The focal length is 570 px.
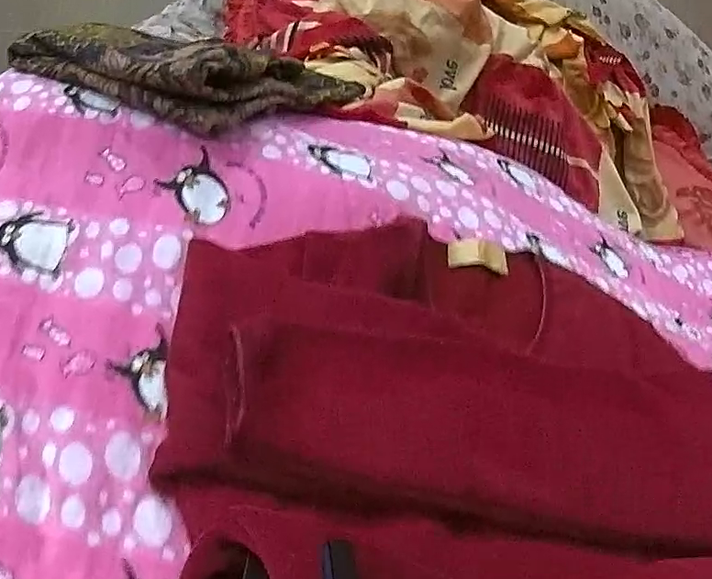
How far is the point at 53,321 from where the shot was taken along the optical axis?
11.41 inches

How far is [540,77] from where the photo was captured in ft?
2.667

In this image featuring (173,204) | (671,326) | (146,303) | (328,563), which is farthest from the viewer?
(671,326)

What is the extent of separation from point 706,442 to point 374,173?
31.8 cm

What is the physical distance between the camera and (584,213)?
59.5 cm

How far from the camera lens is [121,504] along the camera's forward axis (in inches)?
9.19

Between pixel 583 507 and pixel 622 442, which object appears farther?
pixel 622 442

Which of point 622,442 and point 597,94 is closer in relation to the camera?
point 622,442

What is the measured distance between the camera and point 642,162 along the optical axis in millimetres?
909

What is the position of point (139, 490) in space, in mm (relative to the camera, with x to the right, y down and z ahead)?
(-103, 93, 242)

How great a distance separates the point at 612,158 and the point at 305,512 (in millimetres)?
860

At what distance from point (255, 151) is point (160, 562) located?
0.914 feet

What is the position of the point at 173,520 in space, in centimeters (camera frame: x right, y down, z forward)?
(-8.5, 10.6, 23.7)

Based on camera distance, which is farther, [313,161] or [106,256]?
[313,161]

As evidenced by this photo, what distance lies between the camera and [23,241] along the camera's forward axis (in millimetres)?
315

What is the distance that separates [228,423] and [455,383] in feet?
0.448

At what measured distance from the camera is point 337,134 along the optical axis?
0.475 meters

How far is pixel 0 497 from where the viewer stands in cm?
21.1

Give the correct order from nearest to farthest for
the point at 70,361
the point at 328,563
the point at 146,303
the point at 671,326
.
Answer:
the point at 328,563, the point at 70,361, the point at 146,303, the point at 671,326

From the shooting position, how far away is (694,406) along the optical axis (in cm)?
37.1

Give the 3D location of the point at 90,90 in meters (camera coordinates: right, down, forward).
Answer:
(-0.195, -0.163, 0.382)

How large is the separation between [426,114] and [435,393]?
0.412 m

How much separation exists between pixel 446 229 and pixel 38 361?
0.969ft
